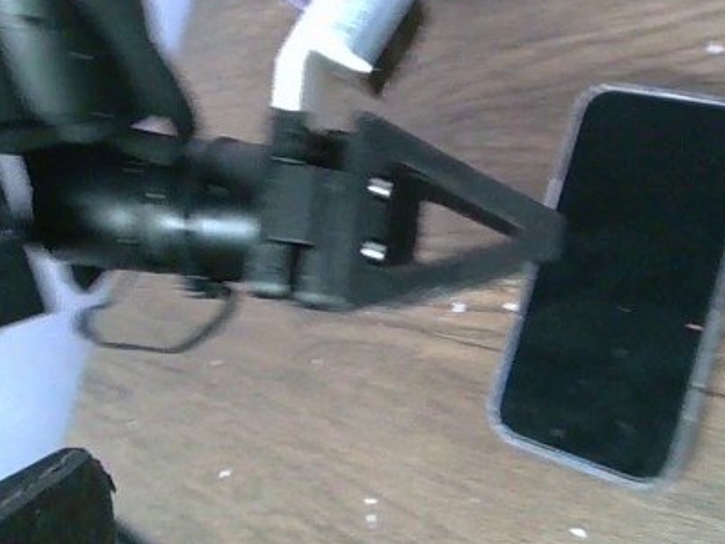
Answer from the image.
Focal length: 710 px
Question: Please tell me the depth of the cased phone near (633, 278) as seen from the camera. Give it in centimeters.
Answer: 27.6 centimetres

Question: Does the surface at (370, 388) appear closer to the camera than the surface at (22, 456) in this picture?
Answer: yes

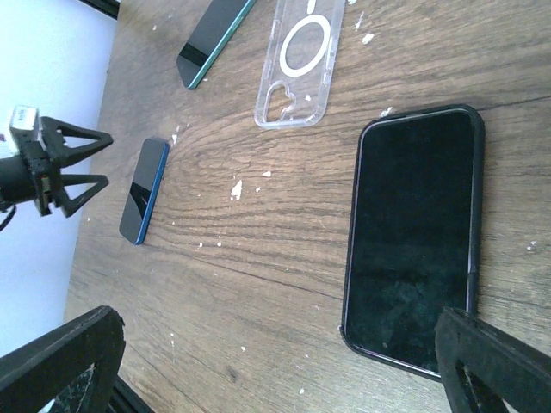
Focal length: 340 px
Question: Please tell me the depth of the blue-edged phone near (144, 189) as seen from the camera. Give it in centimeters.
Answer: 46.5 centimetres

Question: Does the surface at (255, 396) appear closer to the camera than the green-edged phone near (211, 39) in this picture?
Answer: yes

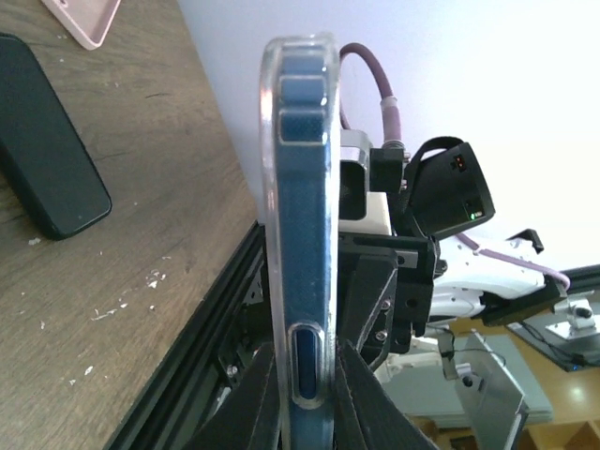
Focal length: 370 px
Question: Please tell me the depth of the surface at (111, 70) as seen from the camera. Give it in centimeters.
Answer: 40.0 centimetres

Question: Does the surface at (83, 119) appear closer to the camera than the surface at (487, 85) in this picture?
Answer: yes

